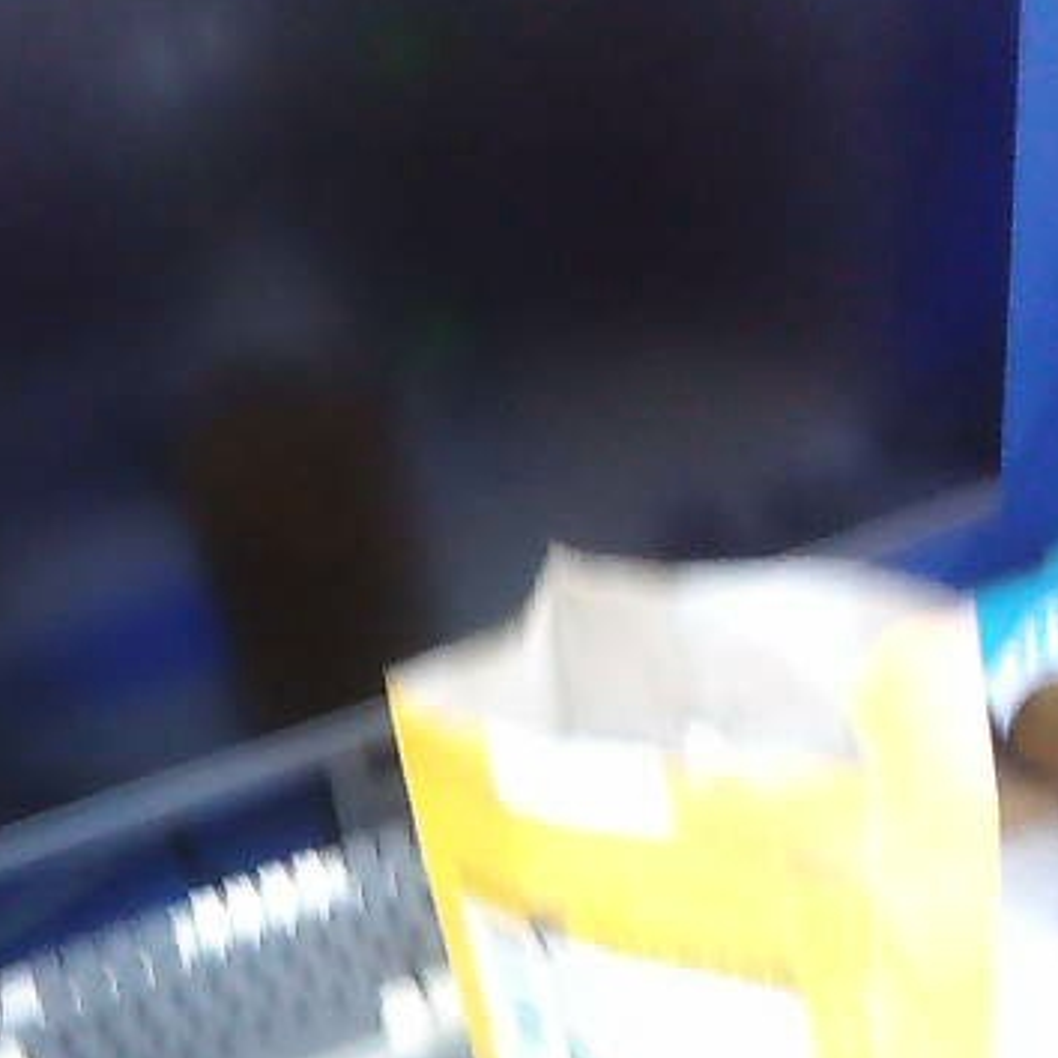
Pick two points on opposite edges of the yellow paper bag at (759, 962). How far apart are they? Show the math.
Physical size ≈ 16.5 cm
Edges: (452, 952), (990, 970)
Size in pixels = √((990 − 452)² + (970 − 952)²) = 538 px
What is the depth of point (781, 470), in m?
0.616
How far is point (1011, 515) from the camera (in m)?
0.838
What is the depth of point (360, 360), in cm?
52.4
